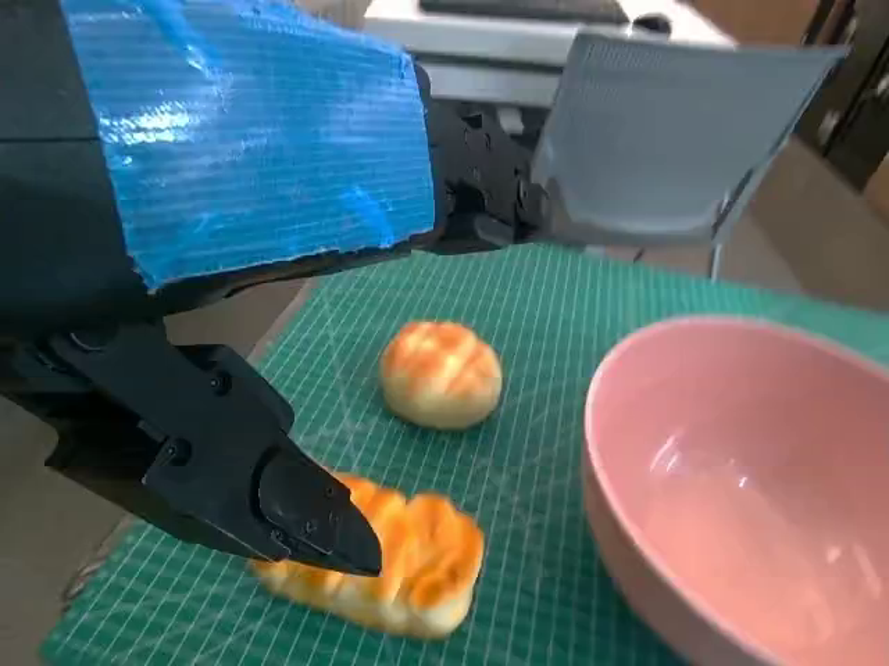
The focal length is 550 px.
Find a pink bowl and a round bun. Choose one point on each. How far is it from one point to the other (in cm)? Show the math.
Pink bowl: pixel (743, 479), depth ≈ 32.0 cm
Round bun: pixel (441, 372), depth ≈ 32.5 cm
Gap in the image plane ≈ 19.0 cm
Depth gap = 32.5 - 32.0 = 0.5 cm
Distance = sqrt(gap in the image plane^2 + depth gap^2) = sqrt(19.0^2 + 0.5^2) = 19.0 cm
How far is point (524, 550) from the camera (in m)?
0.291
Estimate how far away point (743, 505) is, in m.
0.309
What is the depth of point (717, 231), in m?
1.062
